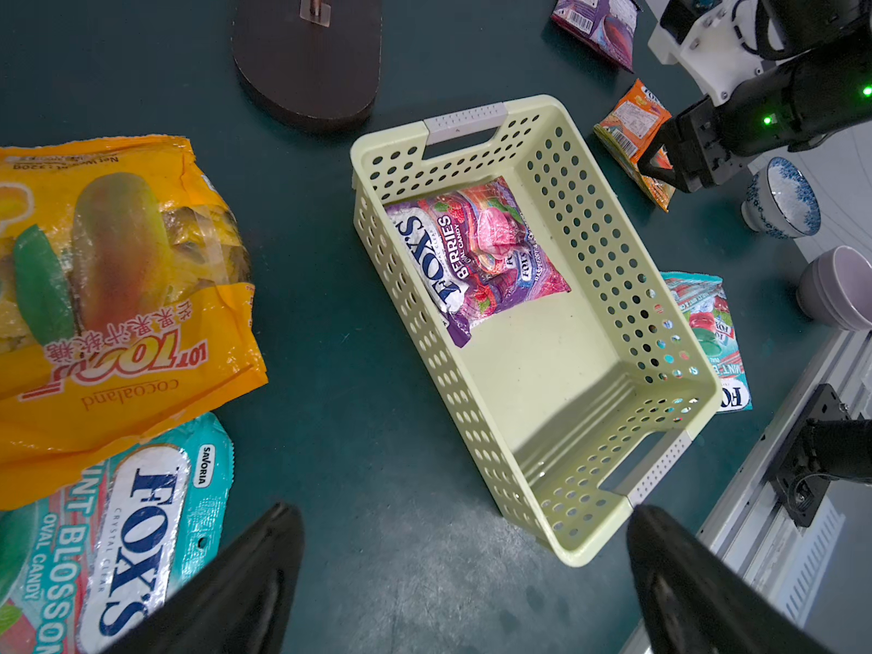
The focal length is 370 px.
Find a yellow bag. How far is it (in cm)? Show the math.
Location: (102, 343)
Edges: (95, 140), (109, 456)
Apparent size = sqrt((109 - 95)^2 + (456 - 140)^2) = 316 px
True size ≈ 17.0 cm
Depth = focal length * true size / apparent size = 370 * 17.0 / 316 = 19.9 cm
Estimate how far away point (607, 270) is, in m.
0.353
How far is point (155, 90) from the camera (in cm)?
27.7
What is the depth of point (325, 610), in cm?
23.7
